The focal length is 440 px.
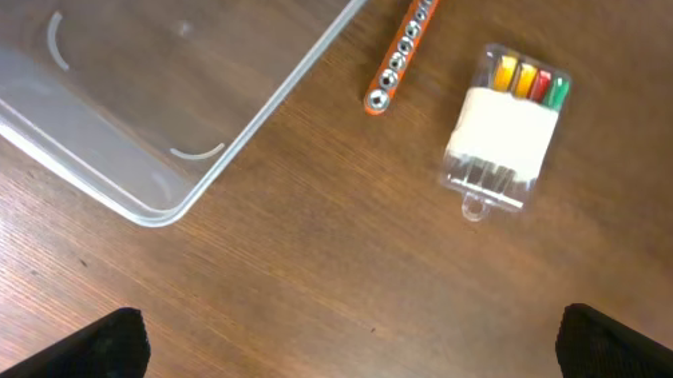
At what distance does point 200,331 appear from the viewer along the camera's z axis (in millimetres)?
338

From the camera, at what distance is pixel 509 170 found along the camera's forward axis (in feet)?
1.009

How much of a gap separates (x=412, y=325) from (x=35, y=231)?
0.290m

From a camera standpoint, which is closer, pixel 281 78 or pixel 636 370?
pixel 636 370

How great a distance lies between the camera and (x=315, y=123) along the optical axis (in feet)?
1.071

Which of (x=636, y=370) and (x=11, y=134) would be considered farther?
(x=11, y=134)

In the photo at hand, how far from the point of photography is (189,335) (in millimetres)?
338

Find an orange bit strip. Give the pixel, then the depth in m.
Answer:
(407, 36), 0.310 m

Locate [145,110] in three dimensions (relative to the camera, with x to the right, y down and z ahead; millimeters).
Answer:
(-138, -57, 318)

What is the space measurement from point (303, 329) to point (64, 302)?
0.176 m

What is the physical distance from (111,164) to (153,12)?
113 millimetres

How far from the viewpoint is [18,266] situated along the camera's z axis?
1.062 ft

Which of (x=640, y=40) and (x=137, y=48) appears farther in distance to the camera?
(x=640, y=40)

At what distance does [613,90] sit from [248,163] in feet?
0.975

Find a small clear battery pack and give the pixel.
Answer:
(503,135)

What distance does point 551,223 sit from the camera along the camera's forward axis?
34.7 centimetres

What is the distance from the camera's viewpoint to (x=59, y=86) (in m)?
0.313

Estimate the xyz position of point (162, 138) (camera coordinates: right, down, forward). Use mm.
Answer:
(-126, -37, 321)

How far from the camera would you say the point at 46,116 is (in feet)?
1.031
